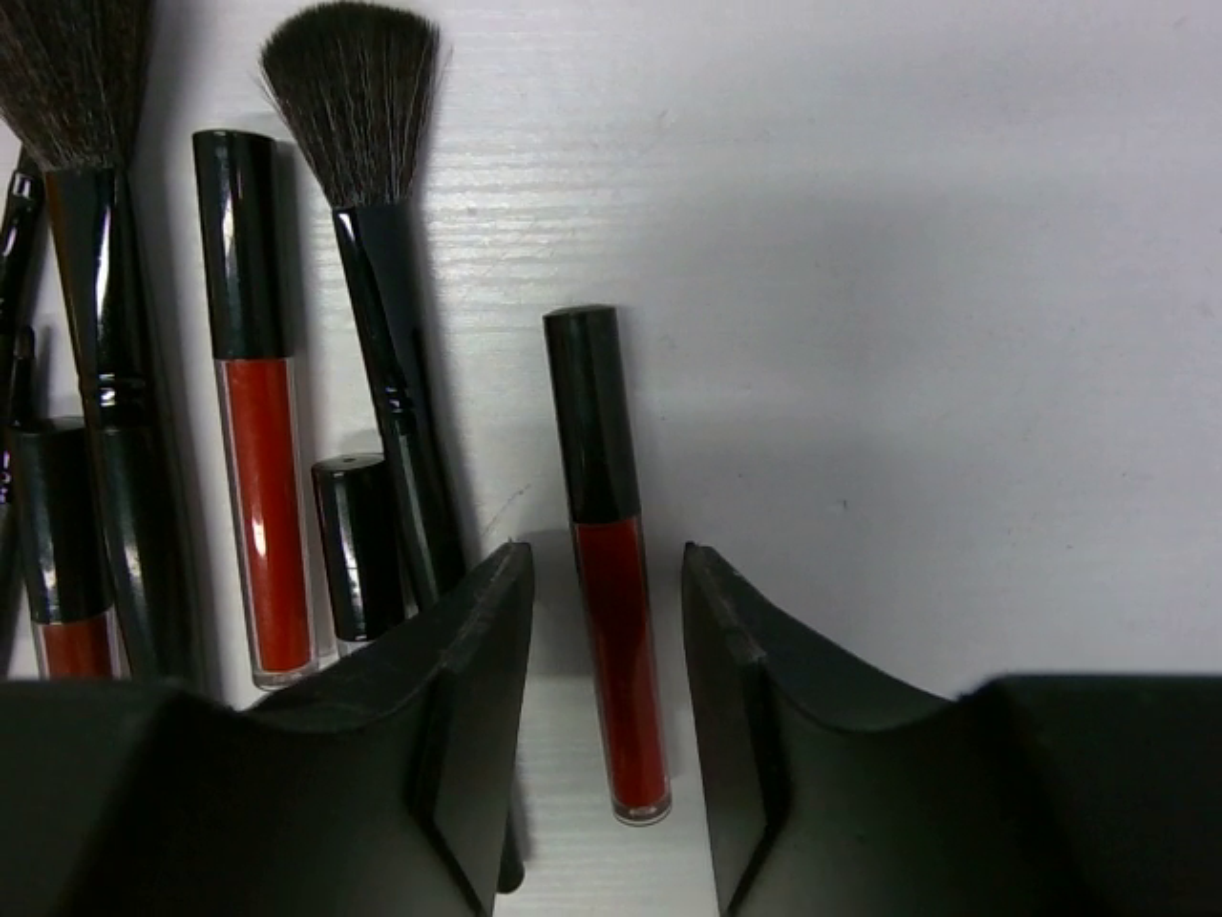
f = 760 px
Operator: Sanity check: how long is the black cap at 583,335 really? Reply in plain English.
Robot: Tip to tip, the black cap at 583,335 measures about 1.5 in.
